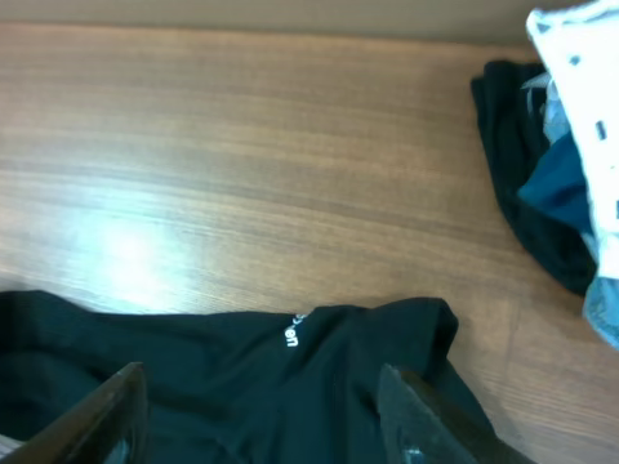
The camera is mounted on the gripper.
How should I move — left/right, up/down — so the gripper aims at the white garment at (610,43)?
A: 0.24 m right; 0.07 m down B: 0.24 m right; 0.07 m up C: 0.24 m left; 0.07 m up D: 0.24 m left; 0.07 m down
B

How far are the fingers' ends from the dark fabric at (553,192)?
A: 0.16 m B: 0.33 m
B

The white garment at (610,43): still ahead of the fingertips after they advance 0.2 m in the direction they face?
A: No B: Yes
B

gripper has to go right for the black garment at (511,121)?
A: No B: Yes
B

